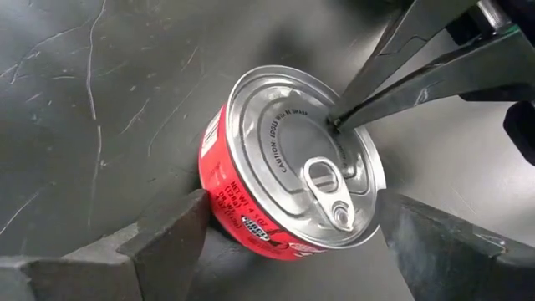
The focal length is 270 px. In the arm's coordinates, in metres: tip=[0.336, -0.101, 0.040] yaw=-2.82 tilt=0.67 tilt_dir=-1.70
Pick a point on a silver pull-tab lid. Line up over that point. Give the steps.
Silver pull-tab lid: pixel (292, 167)
Spot straight below the gripper: (294, 200)
Offset right in the image ≈ 0.000 m
Offset up in the image ≈ 0.014 m
Image right, in the arm's axes = (cos(yaw), sin(yaw)) = (cos(-2.82), sin(-2.82)) = (-0.949, -0.316)
Image up, in the arm's axes = (-sin(yaw), cos(yaw)) = (0.316, -0.949)
Move = offset right × image right + offset up × image up = 0.000 × (-0.949, -0.316) + 0.014 × (0.316, -0.949) = (0.004, -0.013) m
Goal = tip + move = (0.336, -0.101) + (0.004, -0.013) = (0.340, -0.114) m
Distance to move = √(0.004² + (-0.013)²) = 0.014 m
Lined up before moving (within 0.02 m)? 0.014 < 0.02, so yes
